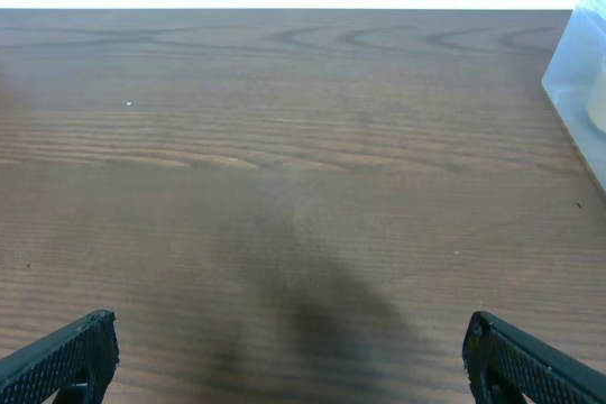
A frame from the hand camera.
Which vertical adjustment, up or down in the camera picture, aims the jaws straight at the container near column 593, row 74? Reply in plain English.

I'd say up.

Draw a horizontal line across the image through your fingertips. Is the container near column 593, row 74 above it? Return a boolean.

True.

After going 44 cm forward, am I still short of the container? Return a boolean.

false

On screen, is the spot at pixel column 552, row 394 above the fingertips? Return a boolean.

False.

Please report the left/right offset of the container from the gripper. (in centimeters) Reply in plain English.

Maybe 27.8 cm to the right.

